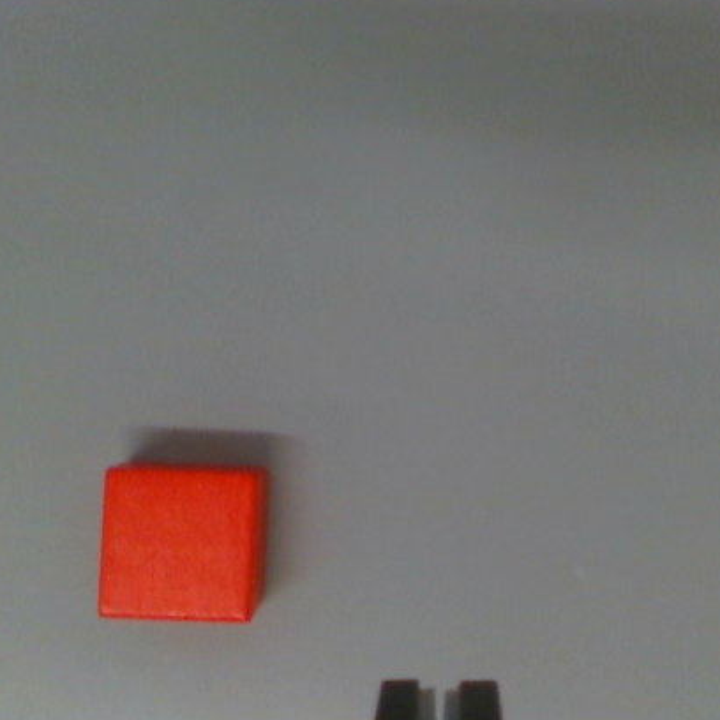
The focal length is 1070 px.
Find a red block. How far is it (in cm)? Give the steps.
Location: (182, 526)
Edges: (103, 540), (263, 545)
Span in pixels = √((263 − 103)² + (545 − 540)²) = 160 px
Physical span ≈ 4.6 cm
Distance from the camera = focal length × physical span ÷ span in pixels = 1070 × 4.6 ÷ 160 = 30.8 cm
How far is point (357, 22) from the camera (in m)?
0.336
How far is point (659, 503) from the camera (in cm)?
33.5
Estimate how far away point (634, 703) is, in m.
0.335
